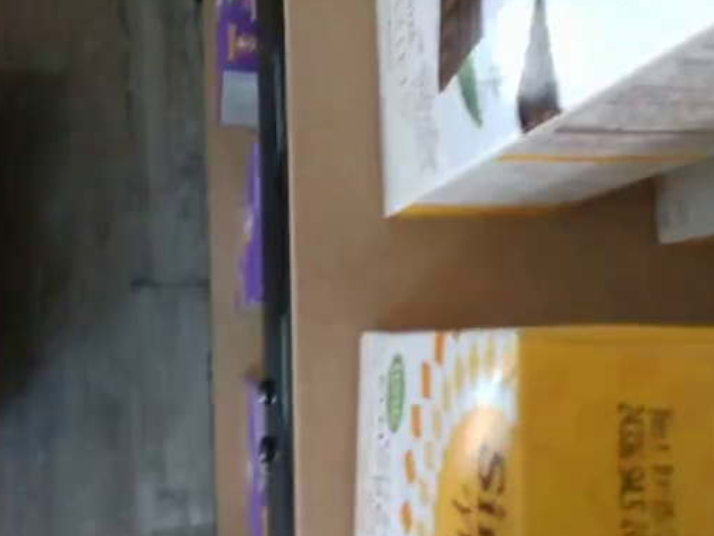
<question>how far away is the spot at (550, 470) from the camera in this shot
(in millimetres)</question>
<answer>129 millimetres.</answer>
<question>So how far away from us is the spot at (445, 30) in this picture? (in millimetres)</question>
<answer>195 millimetres.</answer>
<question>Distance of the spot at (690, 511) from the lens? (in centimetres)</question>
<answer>13.1 centimetres.</answer>
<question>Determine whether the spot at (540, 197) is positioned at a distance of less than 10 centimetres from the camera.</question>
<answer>No.</answer>
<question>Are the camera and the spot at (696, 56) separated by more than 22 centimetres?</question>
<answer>No.</answer>
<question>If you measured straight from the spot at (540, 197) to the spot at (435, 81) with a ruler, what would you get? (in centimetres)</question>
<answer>5.1 centimetres.</answer>
